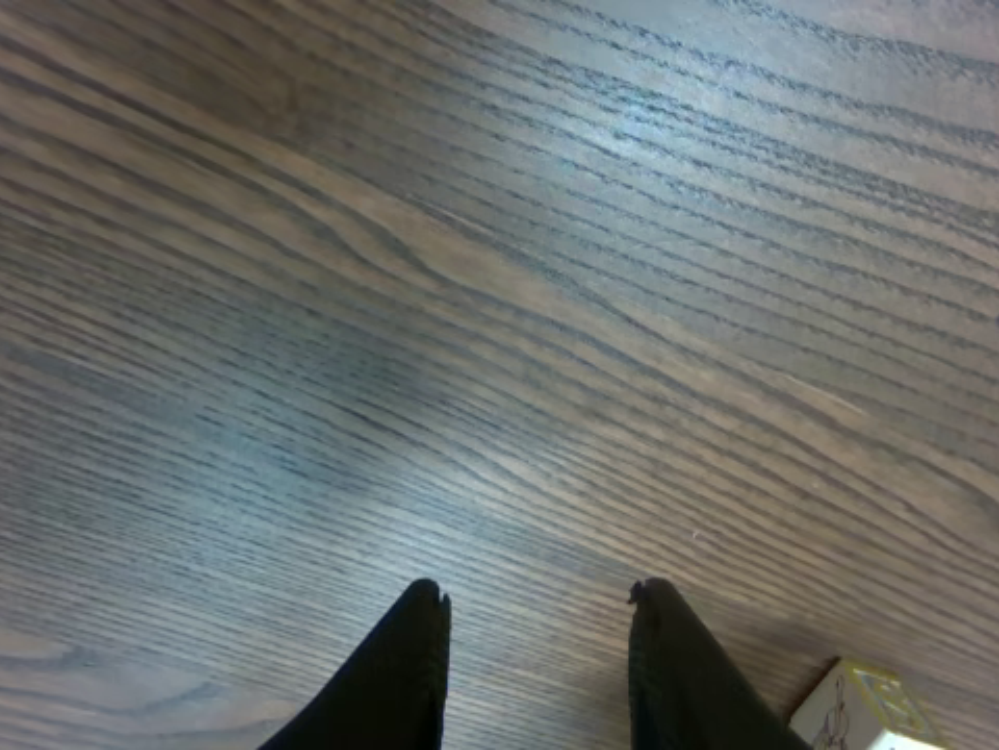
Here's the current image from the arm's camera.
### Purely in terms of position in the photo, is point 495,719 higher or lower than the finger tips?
lower

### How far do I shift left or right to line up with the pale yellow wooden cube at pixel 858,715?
right by 10.4 cm

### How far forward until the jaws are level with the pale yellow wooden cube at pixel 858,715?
7.3 cm

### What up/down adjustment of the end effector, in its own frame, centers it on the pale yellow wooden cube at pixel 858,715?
down by 11.8 cm

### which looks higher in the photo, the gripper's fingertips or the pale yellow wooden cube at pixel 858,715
the gripper's fingertips

